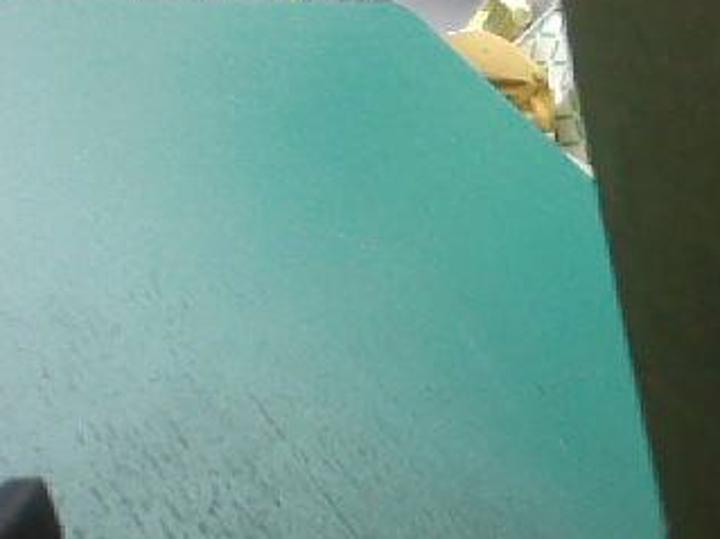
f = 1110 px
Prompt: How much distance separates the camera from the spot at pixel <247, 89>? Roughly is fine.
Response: about 693 millimetres

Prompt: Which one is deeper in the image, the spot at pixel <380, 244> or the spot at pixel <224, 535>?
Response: the spot at pixel <380, 244>

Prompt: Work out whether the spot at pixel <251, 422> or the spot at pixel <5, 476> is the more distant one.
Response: the spot at pixel <251, 422>

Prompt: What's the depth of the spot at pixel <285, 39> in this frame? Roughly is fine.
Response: about 781 millimetres

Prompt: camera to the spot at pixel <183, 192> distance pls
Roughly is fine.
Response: about 572 millimetres

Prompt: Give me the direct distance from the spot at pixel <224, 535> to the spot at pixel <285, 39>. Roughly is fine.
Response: about 444 millimetres

